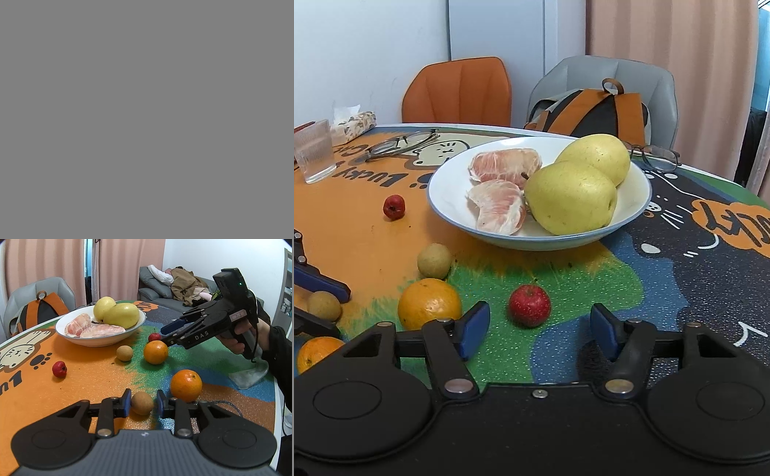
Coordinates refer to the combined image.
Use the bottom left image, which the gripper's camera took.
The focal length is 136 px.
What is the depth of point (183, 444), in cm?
4.9
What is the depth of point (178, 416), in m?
0.077
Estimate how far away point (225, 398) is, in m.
0.171
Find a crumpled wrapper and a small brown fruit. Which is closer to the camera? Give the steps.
Crumpled wrapper: at (250, 374), depth ≈ 21.4 cm
Small brown fruit: at (142, 403), depth ≈ 13.6 cm
Comparison: 13.6 < 21.4
Closer: small brown fruit
